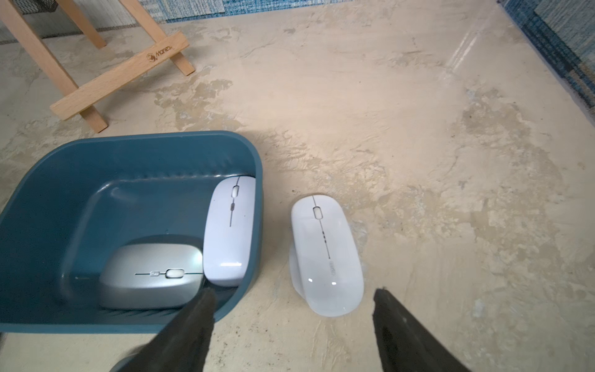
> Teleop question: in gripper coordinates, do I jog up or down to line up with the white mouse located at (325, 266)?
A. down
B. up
A
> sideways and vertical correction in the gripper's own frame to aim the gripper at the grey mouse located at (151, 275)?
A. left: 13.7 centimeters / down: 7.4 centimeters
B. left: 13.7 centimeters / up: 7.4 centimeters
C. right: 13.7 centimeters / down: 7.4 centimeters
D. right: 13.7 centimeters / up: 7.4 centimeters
A
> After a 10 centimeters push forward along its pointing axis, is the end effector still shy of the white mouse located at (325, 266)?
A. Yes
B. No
B
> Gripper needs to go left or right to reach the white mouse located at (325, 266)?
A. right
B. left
A
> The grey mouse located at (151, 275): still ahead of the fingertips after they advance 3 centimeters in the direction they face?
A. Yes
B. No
A
